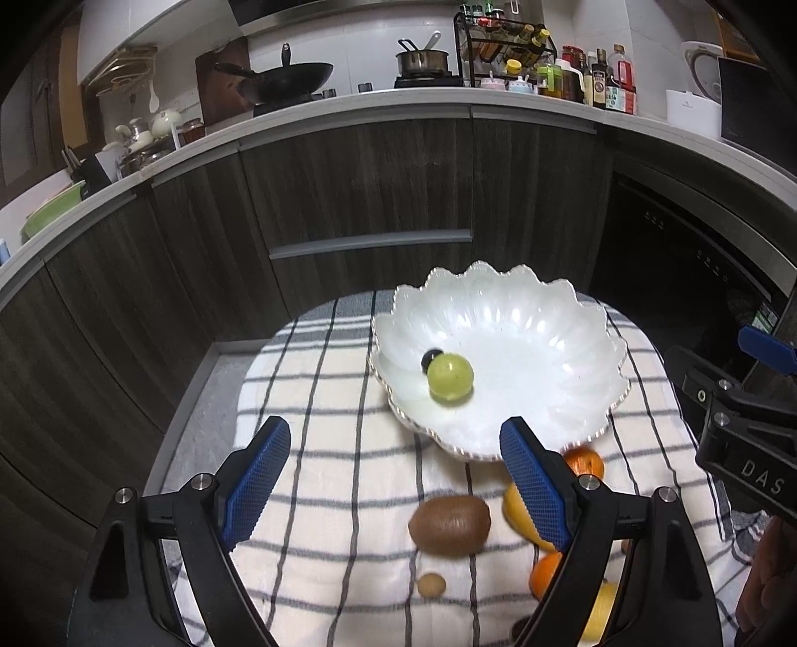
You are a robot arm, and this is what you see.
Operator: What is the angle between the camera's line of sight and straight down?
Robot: 51°
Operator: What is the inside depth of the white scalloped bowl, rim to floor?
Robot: 6.1 cm
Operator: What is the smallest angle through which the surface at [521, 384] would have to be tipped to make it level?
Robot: 1°
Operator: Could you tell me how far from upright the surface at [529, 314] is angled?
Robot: 45°
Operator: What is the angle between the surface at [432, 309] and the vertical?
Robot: 40°
